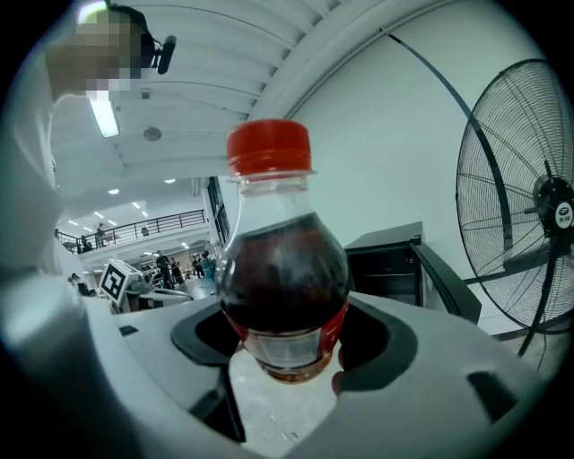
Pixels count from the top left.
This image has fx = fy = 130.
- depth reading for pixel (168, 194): 5.50 metres.
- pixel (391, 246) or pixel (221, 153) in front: Pixel (391, 246).
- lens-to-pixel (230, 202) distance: 3.02 metres.
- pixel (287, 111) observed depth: 1.37 metres.
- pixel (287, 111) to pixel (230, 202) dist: 2.28 metres.
